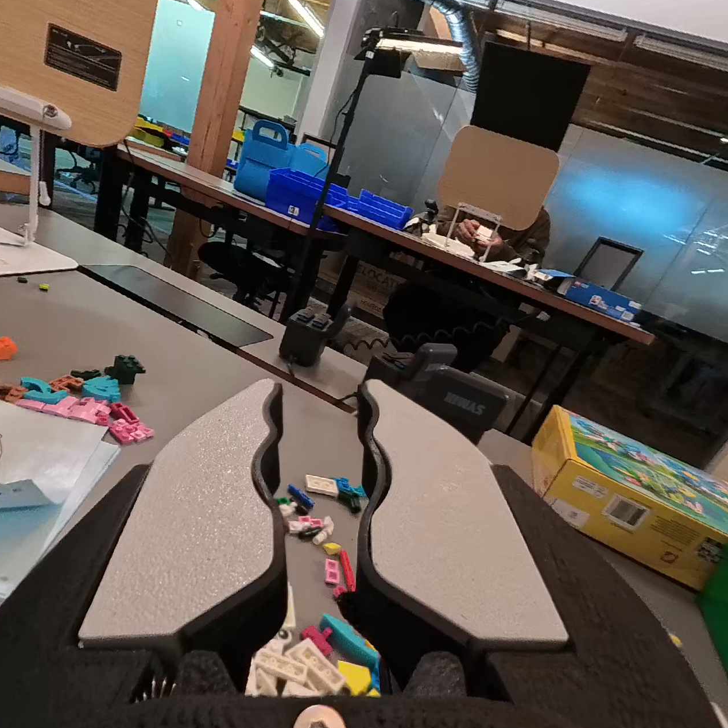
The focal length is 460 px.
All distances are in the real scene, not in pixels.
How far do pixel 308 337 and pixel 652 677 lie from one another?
20.18 inches

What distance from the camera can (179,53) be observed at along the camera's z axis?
4.104 m

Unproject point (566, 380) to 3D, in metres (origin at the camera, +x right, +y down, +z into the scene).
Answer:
(0.799, 0.087, 1.946)

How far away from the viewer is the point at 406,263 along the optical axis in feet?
5.798

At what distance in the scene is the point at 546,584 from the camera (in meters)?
0.070

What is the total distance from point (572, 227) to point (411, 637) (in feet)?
13.089

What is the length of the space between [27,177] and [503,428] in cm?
274.3

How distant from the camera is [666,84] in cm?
338.8

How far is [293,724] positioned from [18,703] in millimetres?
34

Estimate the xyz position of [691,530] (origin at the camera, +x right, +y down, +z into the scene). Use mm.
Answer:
(278, 148, 411)

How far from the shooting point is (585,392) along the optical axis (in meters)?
3.804

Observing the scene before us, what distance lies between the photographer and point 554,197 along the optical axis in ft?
11.961

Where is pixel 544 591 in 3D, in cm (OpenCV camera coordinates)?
(2.7, 3.5, 6.9)

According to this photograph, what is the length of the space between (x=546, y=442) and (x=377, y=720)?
0.528 m

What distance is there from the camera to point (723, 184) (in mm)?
3366

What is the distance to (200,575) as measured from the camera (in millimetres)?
66

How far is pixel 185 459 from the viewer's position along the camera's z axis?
9.0 cm
